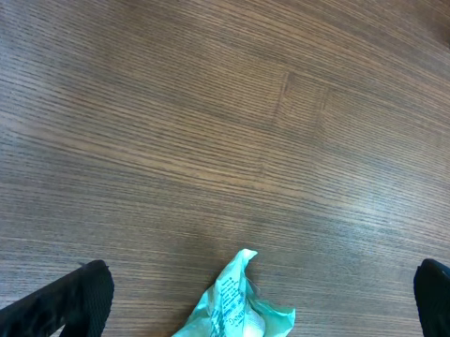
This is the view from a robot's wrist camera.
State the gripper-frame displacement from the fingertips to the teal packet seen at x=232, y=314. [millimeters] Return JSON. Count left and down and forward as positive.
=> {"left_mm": 20, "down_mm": 91, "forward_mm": 59}
